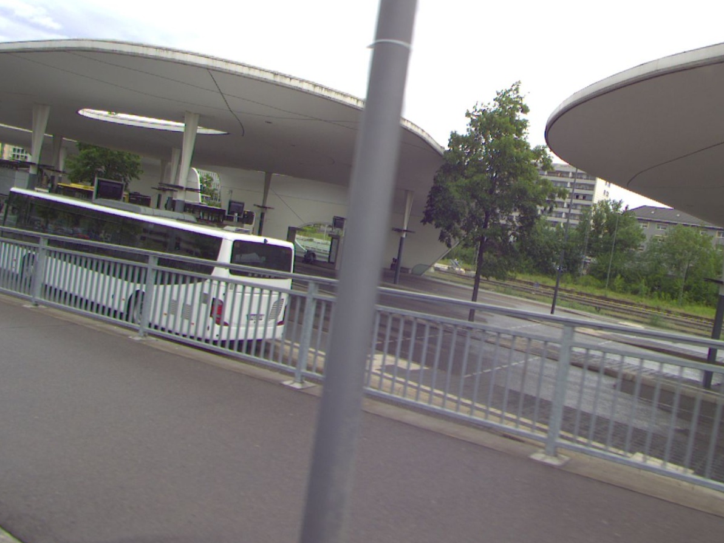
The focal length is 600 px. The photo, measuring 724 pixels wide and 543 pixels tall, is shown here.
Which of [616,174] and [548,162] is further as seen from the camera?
[548,162]

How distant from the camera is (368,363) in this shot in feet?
57.2

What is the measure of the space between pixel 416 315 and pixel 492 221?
844 inches

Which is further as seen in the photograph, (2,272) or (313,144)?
(313,144)

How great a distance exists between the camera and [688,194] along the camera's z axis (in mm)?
19772

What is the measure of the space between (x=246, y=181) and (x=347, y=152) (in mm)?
43811

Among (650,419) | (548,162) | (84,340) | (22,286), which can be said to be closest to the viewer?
(84,340)

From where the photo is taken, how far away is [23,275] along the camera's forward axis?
357 inches

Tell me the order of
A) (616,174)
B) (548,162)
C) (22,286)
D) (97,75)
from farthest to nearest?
(548,162)
(97,75)
(616,174)
(22,286)

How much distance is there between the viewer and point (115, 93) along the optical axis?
2234cm

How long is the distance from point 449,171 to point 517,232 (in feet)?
13.5

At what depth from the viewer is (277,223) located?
65.8m

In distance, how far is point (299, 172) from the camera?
140 feet

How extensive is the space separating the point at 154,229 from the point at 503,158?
13887 mm

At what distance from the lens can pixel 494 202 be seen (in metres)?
25.2

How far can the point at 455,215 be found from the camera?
24.9 m

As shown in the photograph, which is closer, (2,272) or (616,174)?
(2,272)

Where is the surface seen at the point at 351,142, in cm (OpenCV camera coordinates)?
(-32, -476, 2326)

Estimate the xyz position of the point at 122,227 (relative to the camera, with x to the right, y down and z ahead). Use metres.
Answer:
(-6.89, -1.23, 18.58)

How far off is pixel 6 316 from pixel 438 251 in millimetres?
46157

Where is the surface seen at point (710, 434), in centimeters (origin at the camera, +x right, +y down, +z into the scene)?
(953, 431, 1534)

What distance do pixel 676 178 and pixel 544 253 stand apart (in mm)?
9647

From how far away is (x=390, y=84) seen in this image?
203cm
